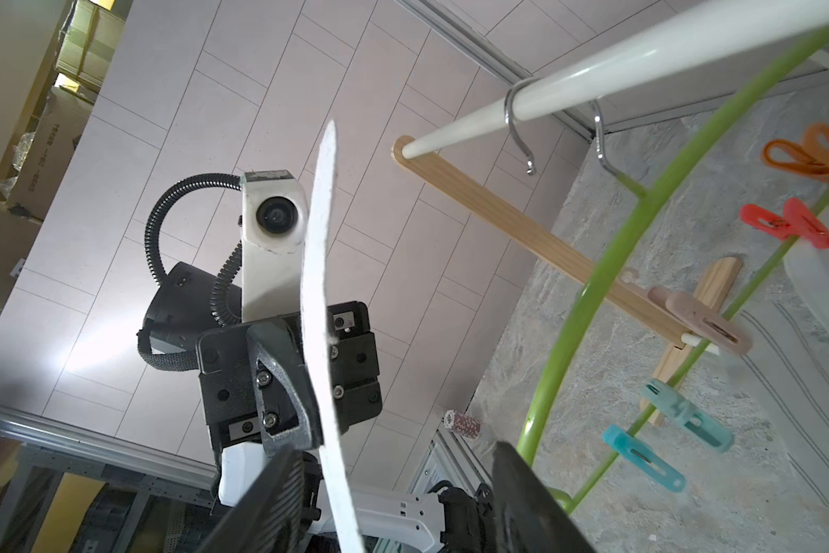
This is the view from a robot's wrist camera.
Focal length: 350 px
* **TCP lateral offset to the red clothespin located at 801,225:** right by 241 millimetres
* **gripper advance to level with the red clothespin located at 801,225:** 134 millimetres
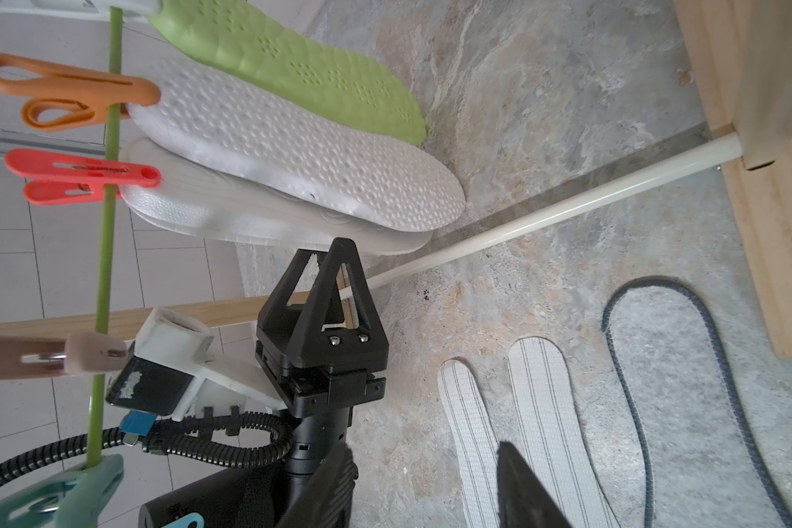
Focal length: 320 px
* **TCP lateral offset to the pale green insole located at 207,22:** left by 125 millimetres
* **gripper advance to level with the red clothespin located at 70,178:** 79 millimetres
